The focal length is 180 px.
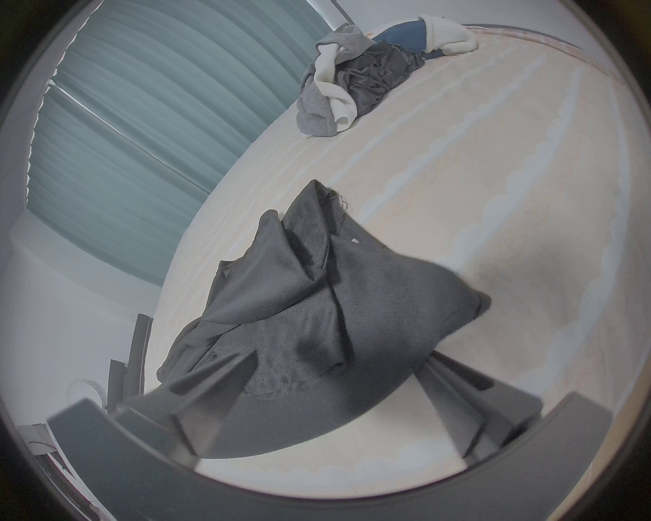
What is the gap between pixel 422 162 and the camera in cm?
12.8

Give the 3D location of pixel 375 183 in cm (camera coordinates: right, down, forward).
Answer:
(4.6, -7.1, 15.1)

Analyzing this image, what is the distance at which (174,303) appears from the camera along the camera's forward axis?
0.486 m

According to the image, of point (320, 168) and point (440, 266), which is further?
point (320, 168)

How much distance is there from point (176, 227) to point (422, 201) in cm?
211.3

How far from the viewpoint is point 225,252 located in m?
0.305

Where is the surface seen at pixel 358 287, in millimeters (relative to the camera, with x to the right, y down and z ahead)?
(22, 17, 113)

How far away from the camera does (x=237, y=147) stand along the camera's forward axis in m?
1.193

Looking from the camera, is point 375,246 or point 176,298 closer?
point 375,246

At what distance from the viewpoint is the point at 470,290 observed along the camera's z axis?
0.075 m

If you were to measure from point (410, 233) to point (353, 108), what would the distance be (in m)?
0.241

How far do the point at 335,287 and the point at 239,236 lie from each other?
0.794 feet

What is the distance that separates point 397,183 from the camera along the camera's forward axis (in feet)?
0.445

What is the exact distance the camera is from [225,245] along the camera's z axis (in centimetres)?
32.1

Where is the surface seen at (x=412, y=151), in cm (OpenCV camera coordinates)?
(8.2, -10.3, 13.9)

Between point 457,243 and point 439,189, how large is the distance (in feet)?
0.152

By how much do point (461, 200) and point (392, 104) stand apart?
219 mm

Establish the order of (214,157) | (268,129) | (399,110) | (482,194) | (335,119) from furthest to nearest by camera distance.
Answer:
(214,157), (268,129), (335,119), (399,110), (482,194)

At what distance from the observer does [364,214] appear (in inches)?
5.64

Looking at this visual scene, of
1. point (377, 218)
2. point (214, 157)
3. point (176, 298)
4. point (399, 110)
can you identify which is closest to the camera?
point (377, 218)

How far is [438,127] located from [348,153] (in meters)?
0.110

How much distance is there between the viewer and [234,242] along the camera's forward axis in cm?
29.6
